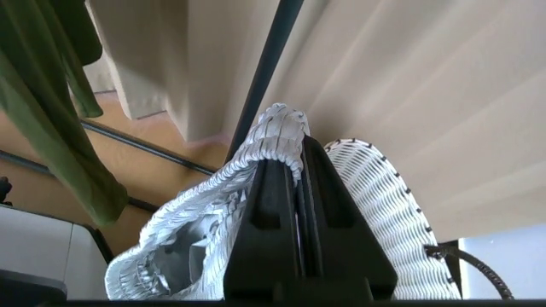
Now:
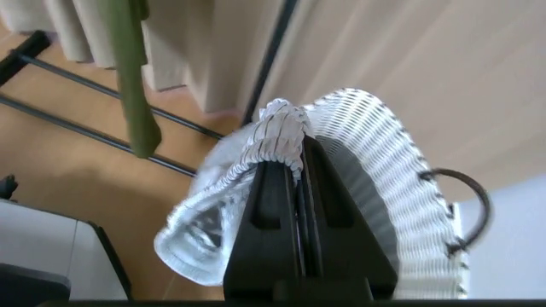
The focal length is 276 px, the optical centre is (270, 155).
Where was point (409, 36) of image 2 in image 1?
[415, 73]
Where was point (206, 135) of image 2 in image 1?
[190, 169]
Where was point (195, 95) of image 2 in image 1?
[176, 122]
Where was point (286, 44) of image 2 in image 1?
[274, 77]
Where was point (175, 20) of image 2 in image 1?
[147, 49]
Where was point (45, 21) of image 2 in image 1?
out of view
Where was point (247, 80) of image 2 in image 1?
[233, 109]
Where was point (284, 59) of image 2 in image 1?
[272, 91]
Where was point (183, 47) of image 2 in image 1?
[160, 75]
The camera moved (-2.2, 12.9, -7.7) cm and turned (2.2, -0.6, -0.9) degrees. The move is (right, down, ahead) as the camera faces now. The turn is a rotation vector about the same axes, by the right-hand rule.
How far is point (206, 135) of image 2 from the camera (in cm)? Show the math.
Same point in image 1: (190, 169)
Lens distortion: small
Without the rotation = (190, 169) rotated by (-2.2, 0.6, 0.9) degrees = (193, 178)
Parallax in y = 178 − 135 = 43 px
Pixels from centre = 178 − 155 = 23 px
Depth = (focal length × move down − pixels from centre × move ahead) ÷ parallax = (276 × 12.9 − 23 × (-7.7)) ÷ 43 = (3560.4 − (-177.1)) ÷ 43 = 3737.5 ÷ 43 = 86.9 cm
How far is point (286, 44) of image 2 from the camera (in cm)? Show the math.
Same point in image 1: (274, 77)
Lens distortion: small
Without the rotation = (274, 77) rotated by (-2.2, 0.6, 0.9) degrees = (278, 88)
Parallax in y = 88 − 44 = 44 px
Pixels from centre = 88 − 155 = -67 px
Depth = (focal length × move down − pixels from centre × move ahead) ÷ parallax = (276 × 12.9 − (-67) × (-7.7)) ÷ 44 = (3560.4 − 515.9) ÷ 44 = 3044.5 ÷ 44 = 69.2 cm
